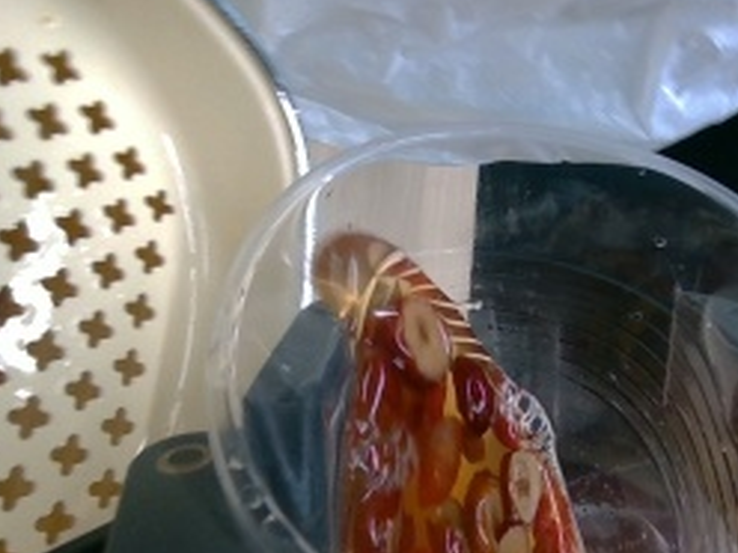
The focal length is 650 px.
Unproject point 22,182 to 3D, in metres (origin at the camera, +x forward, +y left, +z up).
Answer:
(0.133, 0.064, 0.018)

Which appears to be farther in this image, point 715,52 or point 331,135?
point 331,135

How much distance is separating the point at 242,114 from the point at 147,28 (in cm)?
2.5

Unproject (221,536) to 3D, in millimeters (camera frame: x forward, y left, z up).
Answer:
(63, 14, -25)

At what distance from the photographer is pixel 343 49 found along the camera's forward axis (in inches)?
8.19

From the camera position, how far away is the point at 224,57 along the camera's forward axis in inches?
5.85

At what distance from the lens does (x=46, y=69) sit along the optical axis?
0.139 meters

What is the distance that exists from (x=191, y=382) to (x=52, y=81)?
69 millimetres

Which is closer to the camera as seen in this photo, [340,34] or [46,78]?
[46,78]

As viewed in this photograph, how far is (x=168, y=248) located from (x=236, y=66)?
4.4cm

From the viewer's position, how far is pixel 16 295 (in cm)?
13.0

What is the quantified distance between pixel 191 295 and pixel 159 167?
30 millimetres

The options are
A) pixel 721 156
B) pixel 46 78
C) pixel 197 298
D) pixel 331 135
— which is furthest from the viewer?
pixel 721 156

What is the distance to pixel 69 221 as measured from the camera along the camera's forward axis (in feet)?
0.459

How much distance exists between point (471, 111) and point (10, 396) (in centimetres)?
15.5

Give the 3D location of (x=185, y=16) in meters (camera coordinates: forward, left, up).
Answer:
(0.142, 0.037, 0.054)

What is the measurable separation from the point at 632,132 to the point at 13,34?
0.176m

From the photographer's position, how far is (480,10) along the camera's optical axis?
0.620 ft

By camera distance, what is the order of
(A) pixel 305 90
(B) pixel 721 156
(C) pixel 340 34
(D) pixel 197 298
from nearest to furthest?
(D) pixel 197 298, (C) pixel 340 34, (A) pixel 305 90, (B) pixel 721 156

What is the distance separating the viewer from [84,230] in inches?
5.59

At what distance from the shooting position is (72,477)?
0.135 m

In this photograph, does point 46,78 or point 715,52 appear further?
point 715,52

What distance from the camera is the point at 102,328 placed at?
0.472 feet
